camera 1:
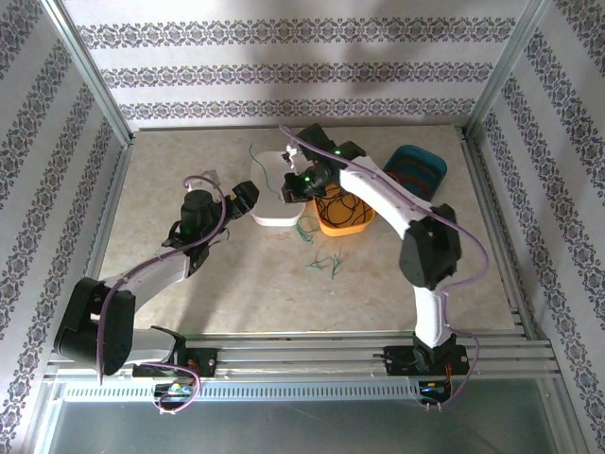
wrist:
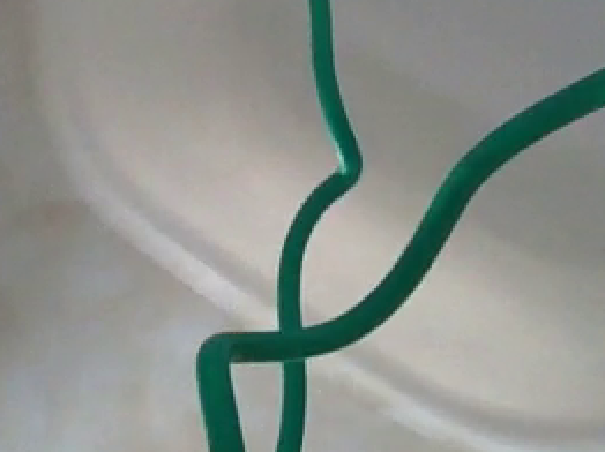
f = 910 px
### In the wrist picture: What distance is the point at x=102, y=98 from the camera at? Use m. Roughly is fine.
0.26 m

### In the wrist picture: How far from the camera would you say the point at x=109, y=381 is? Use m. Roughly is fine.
0.27 m

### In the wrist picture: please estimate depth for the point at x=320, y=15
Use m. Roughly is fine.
0.24 m

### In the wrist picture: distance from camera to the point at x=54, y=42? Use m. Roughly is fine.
0.27 m

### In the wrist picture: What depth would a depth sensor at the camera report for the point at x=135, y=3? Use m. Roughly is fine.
0.26 m

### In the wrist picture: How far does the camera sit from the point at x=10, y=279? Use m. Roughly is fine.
0.28 m

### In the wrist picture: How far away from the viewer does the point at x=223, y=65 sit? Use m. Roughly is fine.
0.25 m

